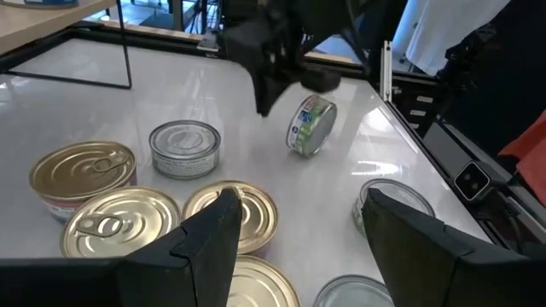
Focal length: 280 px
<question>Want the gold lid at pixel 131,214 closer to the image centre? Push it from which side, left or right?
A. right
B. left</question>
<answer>B.</answer>
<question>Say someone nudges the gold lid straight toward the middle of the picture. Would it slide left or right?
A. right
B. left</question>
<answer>A.</answer>
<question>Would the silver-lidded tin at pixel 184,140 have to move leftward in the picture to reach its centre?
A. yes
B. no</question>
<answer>B.</answer>
